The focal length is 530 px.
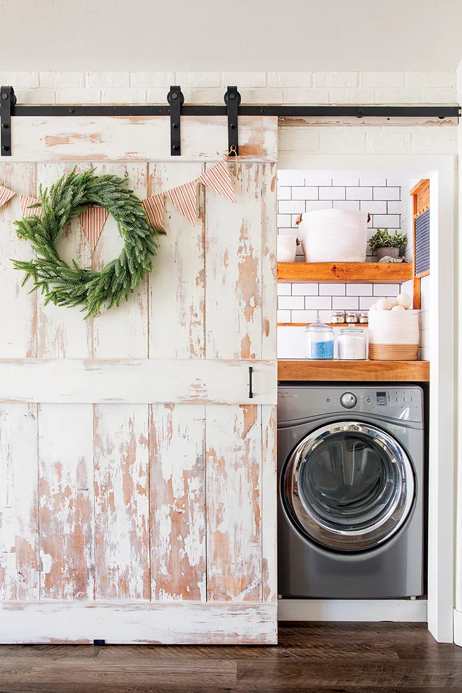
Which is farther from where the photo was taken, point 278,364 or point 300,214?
point 300,214

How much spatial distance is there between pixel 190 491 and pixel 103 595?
534 mm

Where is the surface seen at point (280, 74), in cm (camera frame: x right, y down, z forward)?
(20, -109, 212)

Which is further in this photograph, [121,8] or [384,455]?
[384,455]

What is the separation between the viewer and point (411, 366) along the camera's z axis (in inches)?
88.0

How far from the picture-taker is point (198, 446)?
2.07m

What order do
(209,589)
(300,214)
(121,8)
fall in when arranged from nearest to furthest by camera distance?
(121,8)
(209,589)
(300,214)

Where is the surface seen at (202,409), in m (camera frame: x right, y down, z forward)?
(-0.11, 0.25, 2.06)

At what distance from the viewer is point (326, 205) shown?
2.86m

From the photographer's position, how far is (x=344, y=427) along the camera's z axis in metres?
2.21

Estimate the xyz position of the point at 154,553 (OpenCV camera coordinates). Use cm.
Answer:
(-30, 81, 207)

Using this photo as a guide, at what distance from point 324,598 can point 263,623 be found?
0.31 metres

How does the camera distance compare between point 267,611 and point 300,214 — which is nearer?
point 267,611

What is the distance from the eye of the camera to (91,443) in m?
2.07

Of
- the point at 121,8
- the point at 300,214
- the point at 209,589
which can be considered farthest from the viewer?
the point at 300,214

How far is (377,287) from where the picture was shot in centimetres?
285

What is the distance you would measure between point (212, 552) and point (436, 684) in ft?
2.94

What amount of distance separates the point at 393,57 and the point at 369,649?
89.4 inches

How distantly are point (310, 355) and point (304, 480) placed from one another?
1.86ft

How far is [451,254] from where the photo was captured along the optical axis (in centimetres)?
212

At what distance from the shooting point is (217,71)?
2111 mm

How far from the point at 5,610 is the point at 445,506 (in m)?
1.78

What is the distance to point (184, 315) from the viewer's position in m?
2.07
